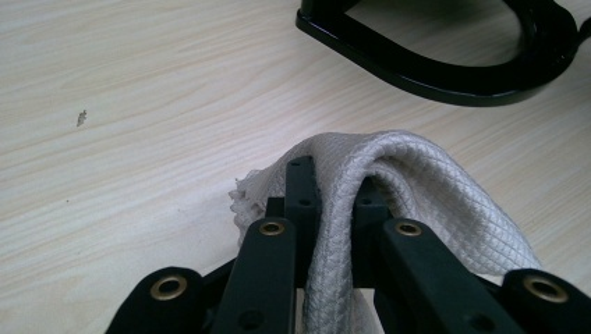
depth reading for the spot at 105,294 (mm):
181
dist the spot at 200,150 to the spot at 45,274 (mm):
122
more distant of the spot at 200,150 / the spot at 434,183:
spot at 200,150
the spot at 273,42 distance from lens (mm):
295
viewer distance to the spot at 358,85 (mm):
276
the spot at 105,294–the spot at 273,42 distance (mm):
248
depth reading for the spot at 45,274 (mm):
184
